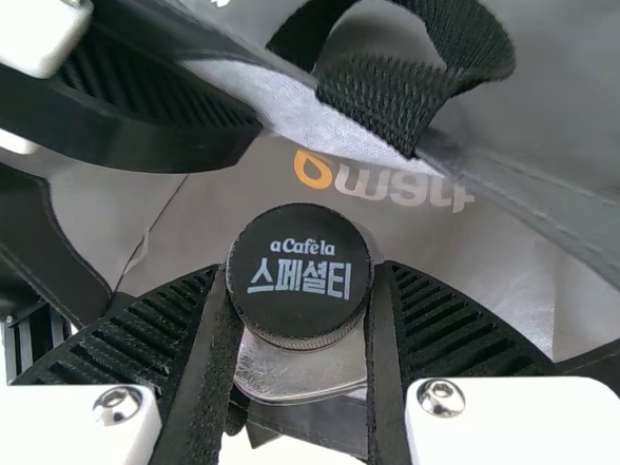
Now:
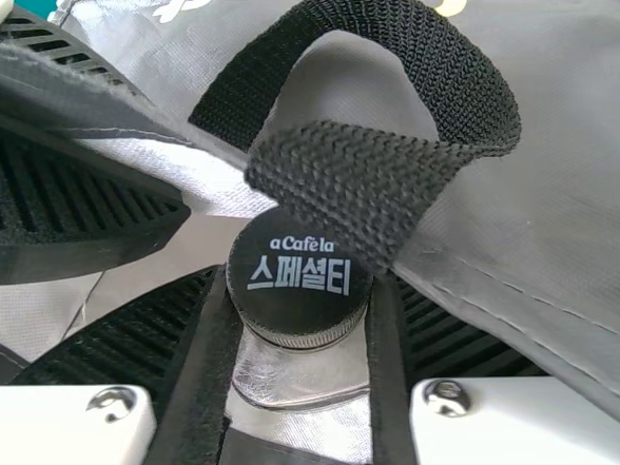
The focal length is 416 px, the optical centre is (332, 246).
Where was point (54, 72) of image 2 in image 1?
[174, 1]
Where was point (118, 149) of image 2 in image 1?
[210, 70]
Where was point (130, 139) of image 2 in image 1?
[222, 60]
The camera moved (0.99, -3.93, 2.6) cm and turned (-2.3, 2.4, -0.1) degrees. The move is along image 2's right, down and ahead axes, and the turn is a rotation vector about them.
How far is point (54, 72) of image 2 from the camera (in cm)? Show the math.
In image 1: (174, 1)
Lens distortion: small
With the camera's turn undone = (174, 1) rotated by (2.3, -2.4, 0.1) degrees = (150, -27)
Parallax in y = -27 - 72 = -99 px
Pixels from centre = -27 - 246 = -273 px
Depth = (focal length * move down - pixels from centre * move ahead) / parallax = (416 * (-3.93) - (-273) * 2.6) / (-99) = (-1634.88 - (-709.8)) / (-99) = -925.08 / (-99) = 9.3 cm
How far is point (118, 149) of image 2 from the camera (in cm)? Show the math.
In image 1: (210, 70)
Lens distortion: small
With the camera's turn undone = (210, 70) rotated by (2.3, -2.4, 0.1) degrees = (189, 47)
Parallax in y = 47 - 149 = -102 px
Pixels from centre = 47 - 246 = -199 px
Depth = (focal length * move down - pixels from centre * move ahead) / parallax = (416 * (-3.93) - (-199) * 2.6) / (-102) = (-1634.88 - (-517.4)) / (-102) = -1117.48 / (-102) = 11.0 cm
